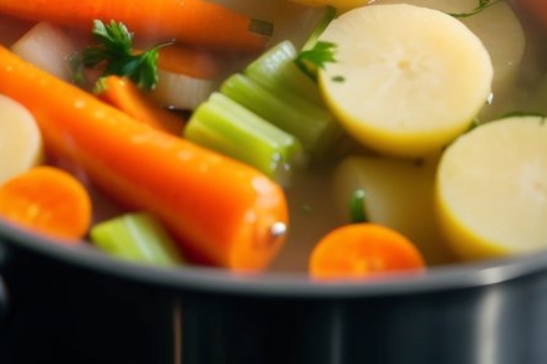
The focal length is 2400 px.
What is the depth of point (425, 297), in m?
0.51
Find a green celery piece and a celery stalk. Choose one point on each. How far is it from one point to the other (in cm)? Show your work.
Green celery piece: pixel (286, 109), depth ~ 62.7 cm
Celery stalk: pixel (244, 136), depth ~ 61.4 cm
Difference in the image plane ~ 1.2 cm
Depth difference = 62.7 - 61.4 = 1.3 cm
Total distance = sqrt(difference in the image plane**2 + depth difference**2) = sqrt(1.2**2 + 1.3**2) = 1.8 cm
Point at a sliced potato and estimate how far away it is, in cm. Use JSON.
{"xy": [525, 186], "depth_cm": 59.0}
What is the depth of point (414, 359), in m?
0.52
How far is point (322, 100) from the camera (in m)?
0.63
